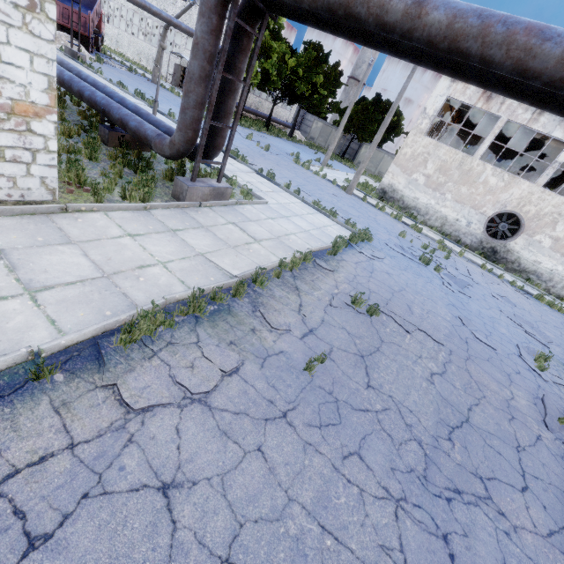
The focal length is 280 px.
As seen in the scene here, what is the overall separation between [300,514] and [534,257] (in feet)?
77.8

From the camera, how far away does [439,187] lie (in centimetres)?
2094

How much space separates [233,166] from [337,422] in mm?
12600

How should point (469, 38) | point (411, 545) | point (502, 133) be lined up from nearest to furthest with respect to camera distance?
point (411, 545) → point (469, 38) → point (502, 133)

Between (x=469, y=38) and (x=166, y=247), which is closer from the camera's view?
(x=469, y=38)

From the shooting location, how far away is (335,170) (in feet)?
94.2

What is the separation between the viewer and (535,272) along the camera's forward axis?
19234 millimetres

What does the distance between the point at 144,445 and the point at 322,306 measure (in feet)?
14.4

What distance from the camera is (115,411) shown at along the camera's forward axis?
3020 mm

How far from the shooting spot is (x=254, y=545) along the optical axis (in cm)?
257

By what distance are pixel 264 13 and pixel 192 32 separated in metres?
25.0

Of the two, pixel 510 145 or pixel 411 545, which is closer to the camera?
pixel 411 545

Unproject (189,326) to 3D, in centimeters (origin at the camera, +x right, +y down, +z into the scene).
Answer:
(-142, 68, 432)

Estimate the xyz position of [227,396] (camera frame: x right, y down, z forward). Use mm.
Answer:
(-707, 1489, 3680)

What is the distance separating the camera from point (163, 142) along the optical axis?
7738 mm

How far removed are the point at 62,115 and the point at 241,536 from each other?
12.3 metres

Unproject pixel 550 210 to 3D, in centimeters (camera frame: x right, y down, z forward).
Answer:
(1719, -460, 1806)

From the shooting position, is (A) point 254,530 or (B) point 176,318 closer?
(A) point 254,530

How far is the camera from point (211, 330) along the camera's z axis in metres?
4.50

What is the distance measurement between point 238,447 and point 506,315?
12724 millimetres

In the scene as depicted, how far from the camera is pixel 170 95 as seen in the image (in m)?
25.2

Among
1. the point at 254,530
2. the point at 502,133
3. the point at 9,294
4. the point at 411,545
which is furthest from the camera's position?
the point at 502,133

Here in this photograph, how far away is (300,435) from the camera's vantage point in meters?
3.63
